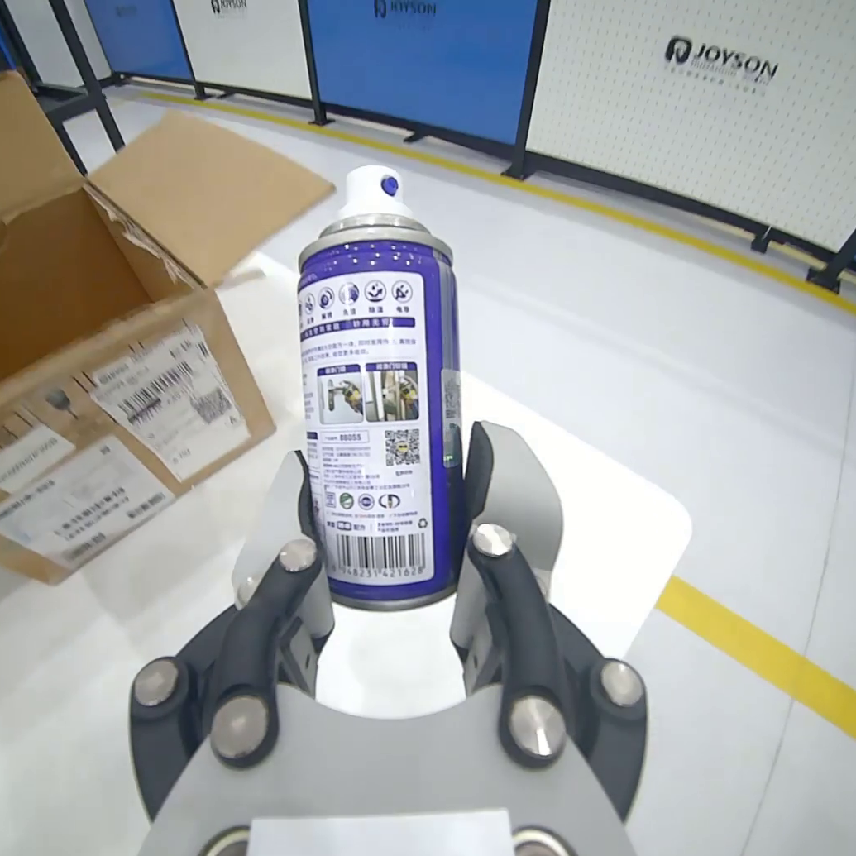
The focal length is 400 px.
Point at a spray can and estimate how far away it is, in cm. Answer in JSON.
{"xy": [376, 289], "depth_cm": 9.4}
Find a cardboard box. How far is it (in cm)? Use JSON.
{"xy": [72, 377], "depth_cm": 23.4}
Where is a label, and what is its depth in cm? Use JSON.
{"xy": [72, 514], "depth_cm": 29.2}
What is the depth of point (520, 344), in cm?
137.8
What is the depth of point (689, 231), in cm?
174.8
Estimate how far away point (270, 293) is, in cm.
52.7
